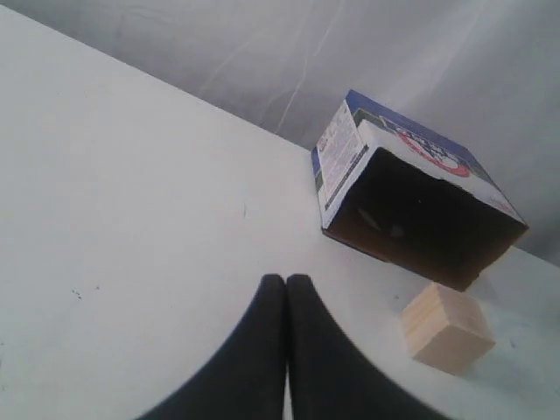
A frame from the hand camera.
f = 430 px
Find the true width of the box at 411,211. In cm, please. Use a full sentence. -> The true width of the box at 411,211 is 32 cm.
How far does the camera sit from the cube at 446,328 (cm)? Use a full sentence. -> The camera is separated from the cube at 446,328 by 42 cm.
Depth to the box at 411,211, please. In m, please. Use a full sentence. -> Relative to the camera, the box at 411,211 sits at a depth of 0.57 m.
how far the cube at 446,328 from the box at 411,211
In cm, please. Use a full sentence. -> A straight line from the cube at 446,328 to the box at 411,211 would be 18 cm long.
